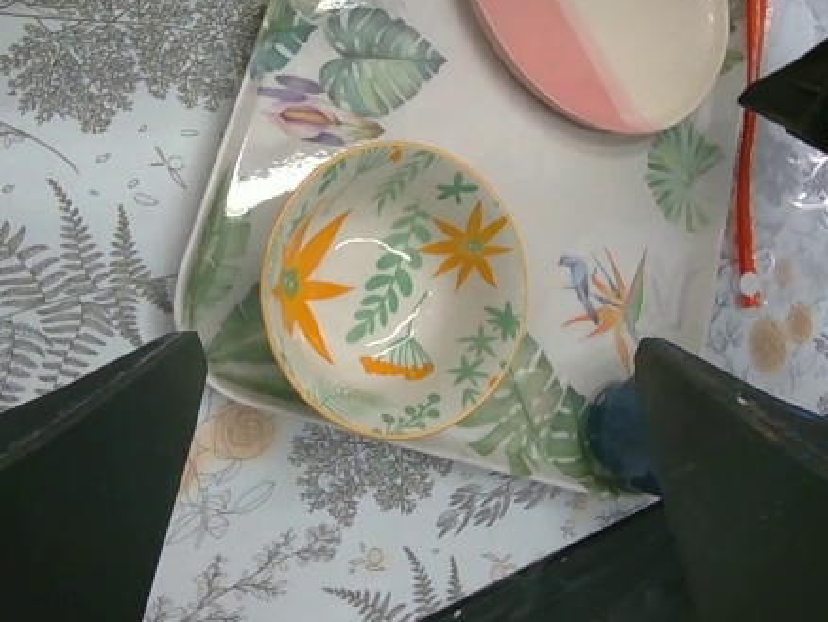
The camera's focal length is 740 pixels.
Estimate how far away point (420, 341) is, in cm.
34.7
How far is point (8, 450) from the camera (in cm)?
8.7
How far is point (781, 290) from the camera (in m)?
0.522
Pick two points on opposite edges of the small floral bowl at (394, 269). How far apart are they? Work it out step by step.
Physical span ≈ 11.9 cm
Edge pixels: (394, 142), (394, 437)
Apparent span = 437 − 142 = 295 px
